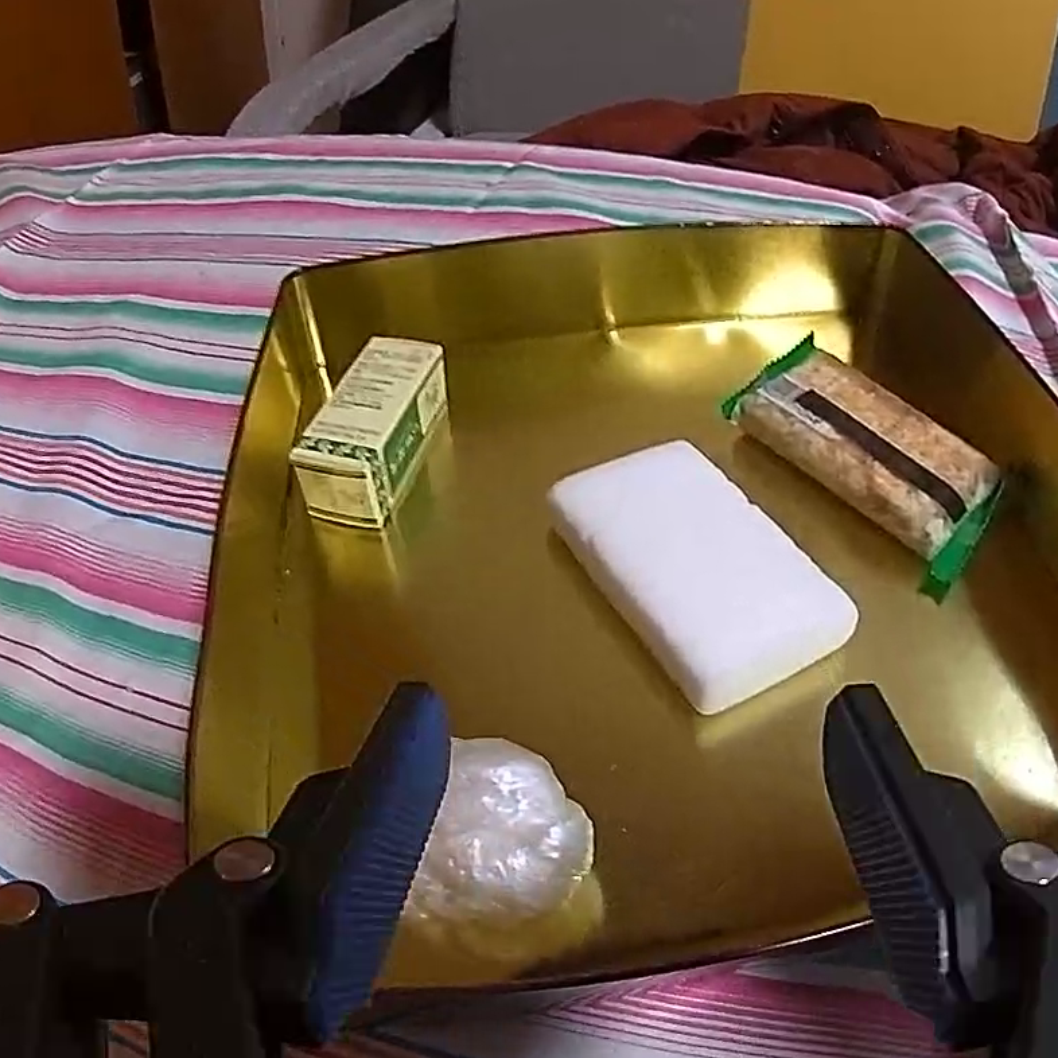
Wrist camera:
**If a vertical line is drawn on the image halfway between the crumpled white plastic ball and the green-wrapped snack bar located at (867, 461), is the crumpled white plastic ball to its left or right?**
left

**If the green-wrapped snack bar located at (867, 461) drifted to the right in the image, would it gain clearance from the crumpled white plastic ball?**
yes

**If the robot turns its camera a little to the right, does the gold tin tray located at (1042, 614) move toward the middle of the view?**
yes

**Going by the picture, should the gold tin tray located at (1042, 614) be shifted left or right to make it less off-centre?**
left

